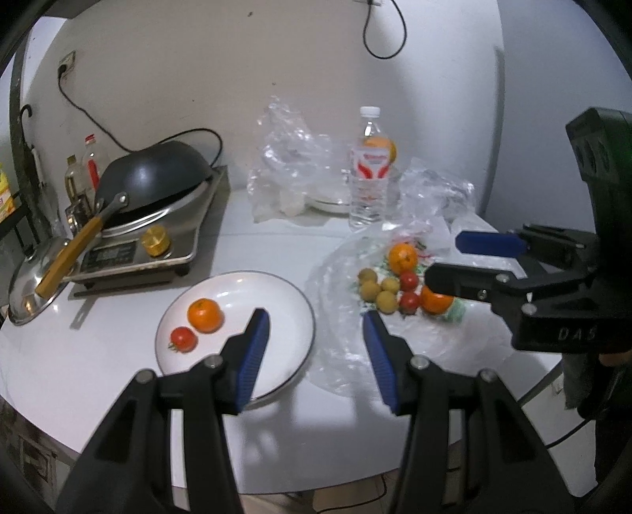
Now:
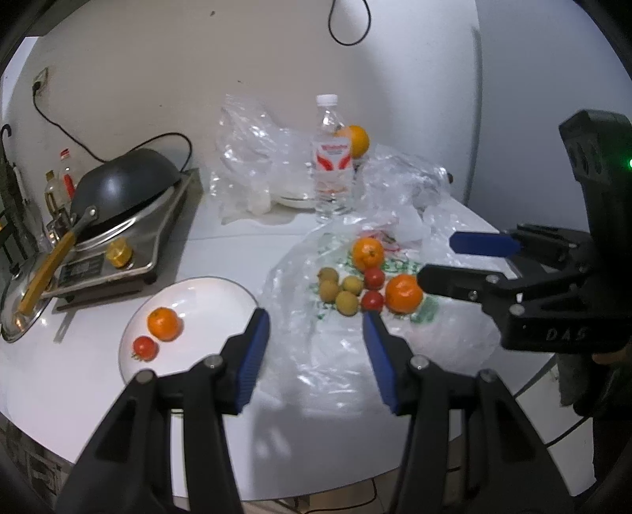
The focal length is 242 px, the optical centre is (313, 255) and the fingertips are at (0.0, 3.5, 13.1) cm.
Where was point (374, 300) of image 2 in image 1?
[412, 300]
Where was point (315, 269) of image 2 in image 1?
[355, 269]
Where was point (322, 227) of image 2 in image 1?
[361, 232]
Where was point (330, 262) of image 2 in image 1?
[368, 264]
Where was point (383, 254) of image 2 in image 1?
[416, 259]
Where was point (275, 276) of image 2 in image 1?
[325, 273]
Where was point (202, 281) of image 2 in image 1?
[247, 275]
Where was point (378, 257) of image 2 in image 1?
[412, 261]
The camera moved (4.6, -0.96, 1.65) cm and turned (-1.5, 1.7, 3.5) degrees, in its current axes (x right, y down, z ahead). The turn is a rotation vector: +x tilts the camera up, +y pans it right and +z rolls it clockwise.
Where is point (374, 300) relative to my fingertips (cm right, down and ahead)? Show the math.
Same point in image 1: (412, 300)
Lens distortion: too large to triangulate
Depth by eye ~ 25.6 cm
Right of the camera ~ 6.6 cm
Down from the camera ~ 4.9 cm
From the fingertips = (right, down, depth) - fingertips = (6.6, 4.9, 25.6) - (0.0, 3.5, 13.1) = (6.6, 1.4, 12.5) cm
Between the fingers? no
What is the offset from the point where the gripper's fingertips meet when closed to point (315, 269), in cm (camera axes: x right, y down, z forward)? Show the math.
Same point in image 1: (355, 269)
Lens distortion: small
Corrected for the turn = (355, 269) rotated by (1.5, -1.7, -3.5) degrees = (348, 260)
Shift in x = 348 - 315 = 33 px
Pixels from centre = 348 - 313 = 35 px
Depth = (focal length * move right - pixels from centre * move ahead) / shift = (242 * 4.6 - 35 * 1.65) / 33 = (1113.2 - 57.75) / 33 = 1055.45 / 33 = 32.0 cm
Right of the camera ~ 0.1 cm
Down from the camera ~ 1.7 cm
From the fingertips = (right, down, depth) - fingertips = (0.1, 1.7, 32.0) - (0.0, 3.5, 13.1) = (0.1, -1.8, 18.9) cm
Between the fingers? no
